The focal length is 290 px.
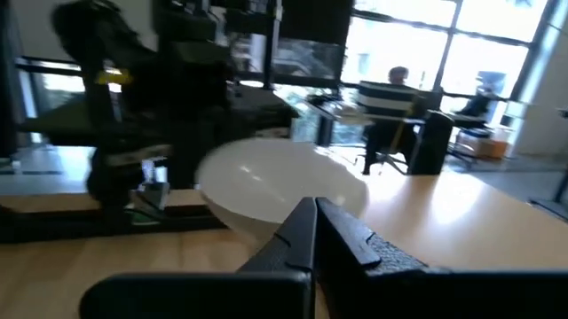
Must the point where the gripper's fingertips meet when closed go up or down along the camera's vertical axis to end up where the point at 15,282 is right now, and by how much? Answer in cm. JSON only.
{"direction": "down", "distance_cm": 16.7}

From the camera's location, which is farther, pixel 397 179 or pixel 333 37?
pixel 333 37

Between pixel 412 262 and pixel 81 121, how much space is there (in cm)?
98.5

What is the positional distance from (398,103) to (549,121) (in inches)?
125.52

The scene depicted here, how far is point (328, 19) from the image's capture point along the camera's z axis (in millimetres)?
3130

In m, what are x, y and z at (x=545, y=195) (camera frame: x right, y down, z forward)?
(2.622, 0.360, 2.920)

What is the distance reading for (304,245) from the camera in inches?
2.69

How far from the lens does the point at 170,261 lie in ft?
1.683

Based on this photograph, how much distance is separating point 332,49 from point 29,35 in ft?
8.954

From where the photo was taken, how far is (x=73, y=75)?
241.5 centimetres

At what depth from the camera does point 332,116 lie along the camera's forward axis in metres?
2.057

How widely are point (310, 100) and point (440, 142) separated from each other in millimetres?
1412

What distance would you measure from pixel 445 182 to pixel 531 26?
4045mm

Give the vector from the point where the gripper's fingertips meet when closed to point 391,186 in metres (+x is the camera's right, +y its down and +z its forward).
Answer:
(0.340, 0.071, 0.873)

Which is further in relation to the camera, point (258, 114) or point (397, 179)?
point (397, 179)

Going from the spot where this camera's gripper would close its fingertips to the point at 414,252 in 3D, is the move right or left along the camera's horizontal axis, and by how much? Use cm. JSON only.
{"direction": "right", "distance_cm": 26.9}

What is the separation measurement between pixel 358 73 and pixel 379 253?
3689mm

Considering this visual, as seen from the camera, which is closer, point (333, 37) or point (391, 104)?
point (391, 104)

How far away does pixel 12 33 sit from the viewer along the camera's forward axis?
216.8 centimetres

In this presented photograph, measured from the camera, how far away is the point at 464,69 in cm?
372.3

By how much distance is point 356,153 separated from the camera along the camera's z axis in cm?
332.6

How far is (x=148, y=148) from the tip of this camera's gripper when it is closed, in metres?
0.191

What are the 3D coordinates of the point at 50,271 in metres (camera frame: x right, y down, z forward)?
(-0.388, 0.181, 0.462)

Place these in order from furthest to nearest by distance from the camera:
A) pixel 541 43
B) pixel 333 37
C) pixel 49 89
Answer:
pixel 541 43, pixel 333 37, pixel 49 89

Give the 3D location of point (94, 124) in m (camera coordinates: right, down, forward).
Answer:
(-0.341, -0.063, 0.499)

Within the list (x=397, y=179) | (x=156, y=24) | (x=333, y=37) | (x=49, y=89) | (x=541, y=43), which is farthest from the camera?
(x=541, y=43)

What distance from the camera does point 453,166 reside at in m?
3.472
